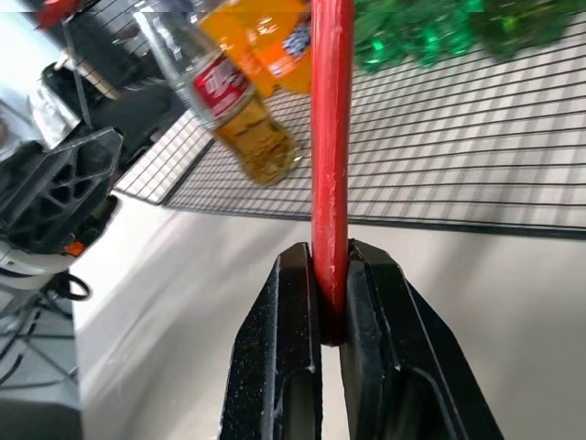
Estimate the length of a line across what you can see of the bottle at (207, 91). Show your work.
True size ≈ 4.6 cm
Opposite edges: (190, 107), (234, 68)
Apparent size = √((234 − 190)² + (107 − 68)²) = 59 px
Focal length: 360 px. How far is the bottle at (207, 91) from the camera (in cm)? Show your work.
Distance = focal length × true size ÷ apparent size = 360 × 4.6 ÷ 59 = 28.1 cm
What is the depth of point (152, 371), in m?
0.260
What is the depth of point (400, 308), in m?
0.066
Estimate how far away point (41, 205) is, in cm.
17.0
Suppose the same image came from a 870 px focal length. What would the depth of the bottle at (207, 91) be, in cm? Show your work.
Distance = focal length × true size ÷ apparent size = 870 × 4.6 ÷ 59 = 67.8 cm
